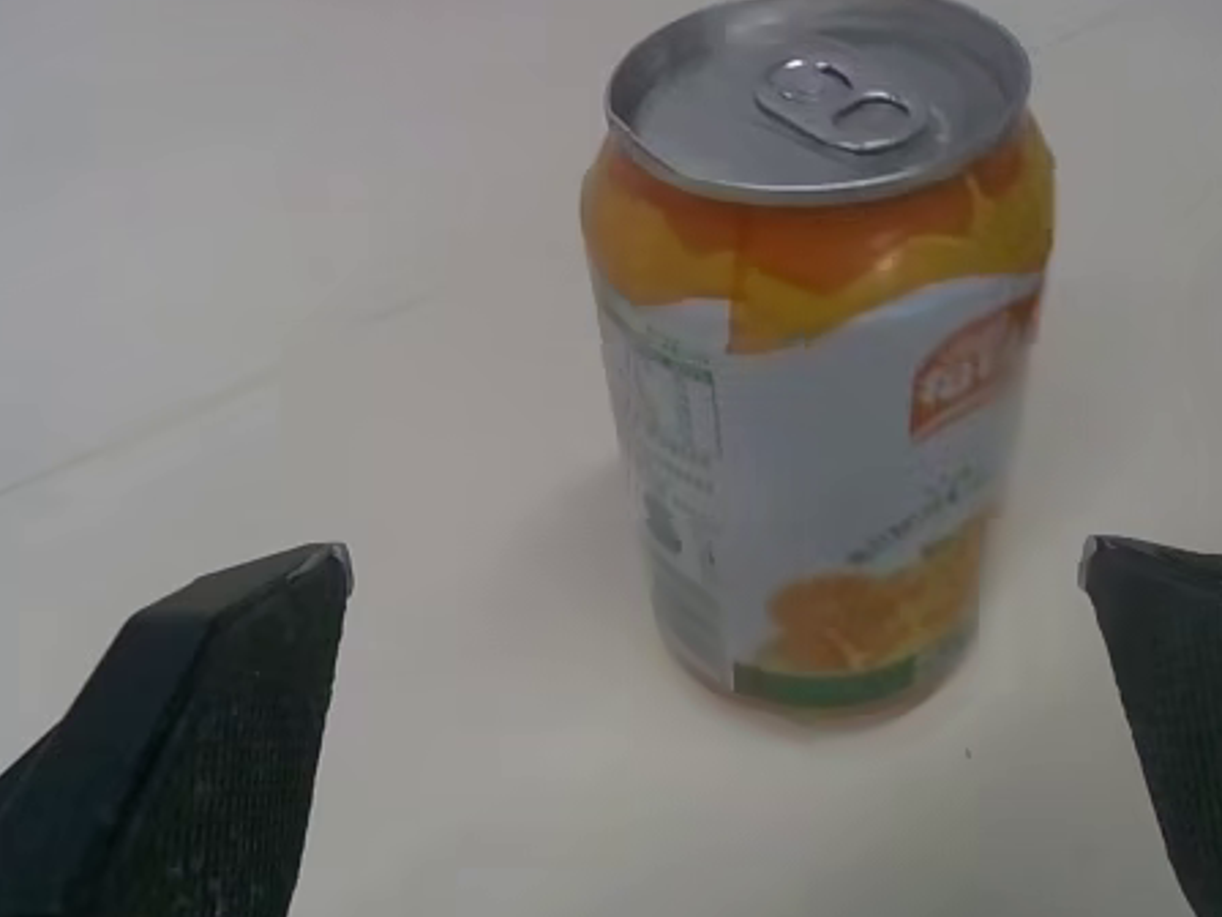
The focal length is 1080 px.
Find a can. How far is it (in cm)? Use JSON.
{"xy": [822, 353], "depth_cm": 12.8}
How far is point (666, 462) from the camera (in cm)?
15.3
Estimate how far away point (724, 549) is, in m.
0.159
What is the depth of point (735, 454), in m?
0.143
